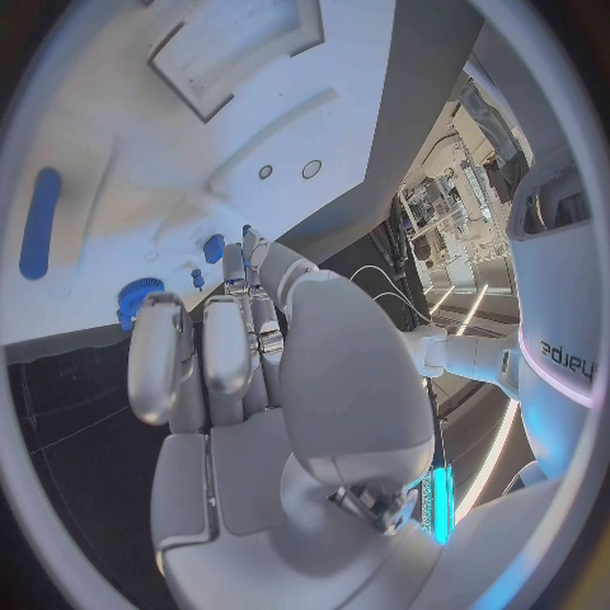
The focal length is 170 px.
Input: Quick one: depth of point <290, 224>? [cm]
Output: 24.9 cm.
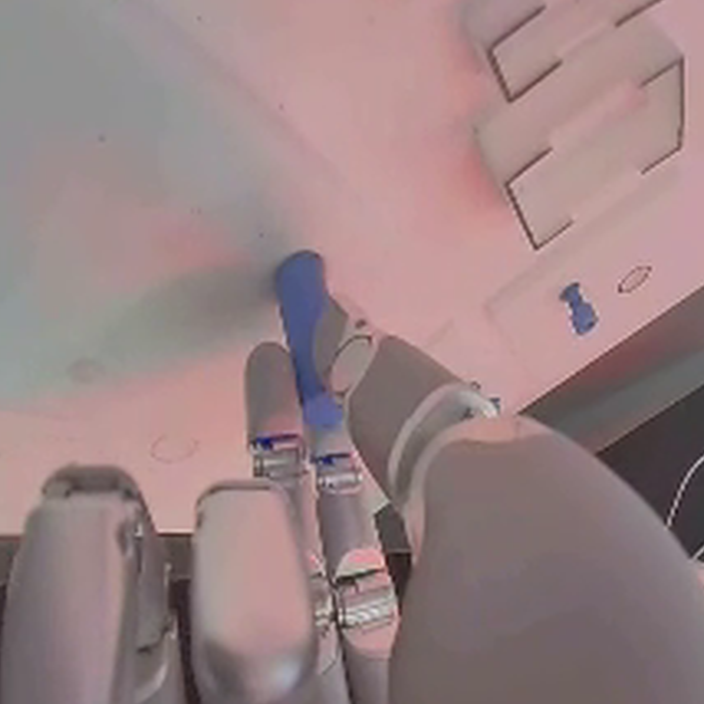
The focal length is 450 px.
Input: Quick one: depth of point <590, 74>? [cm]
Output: 11.3 cm.
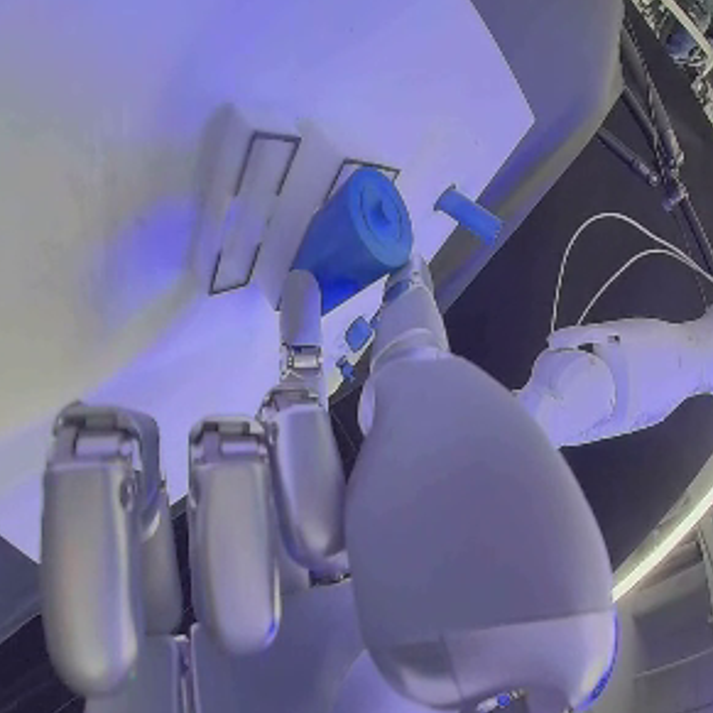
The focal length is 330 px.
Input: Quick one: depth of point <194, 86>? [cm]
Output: 7.0 cm.
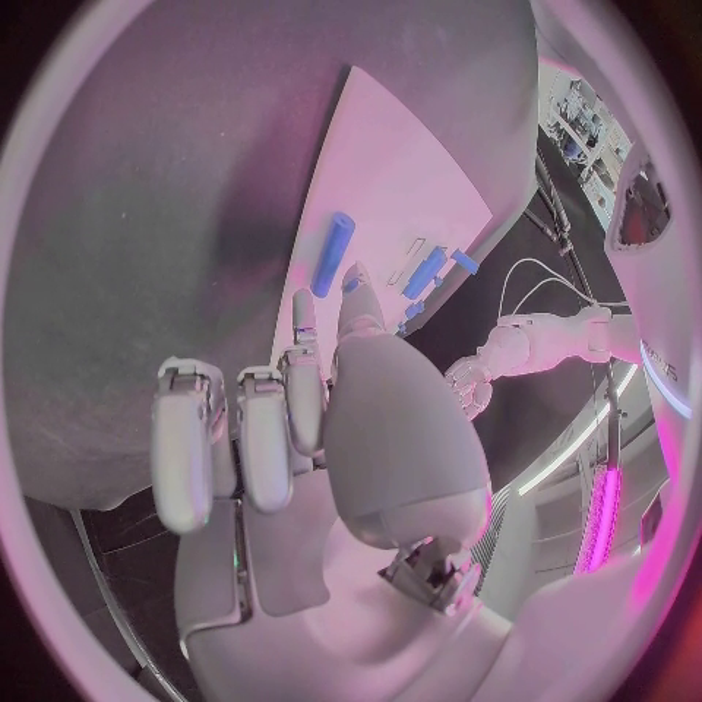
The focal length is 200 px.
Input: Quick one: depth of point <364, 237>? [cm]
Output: 14.2 cm.
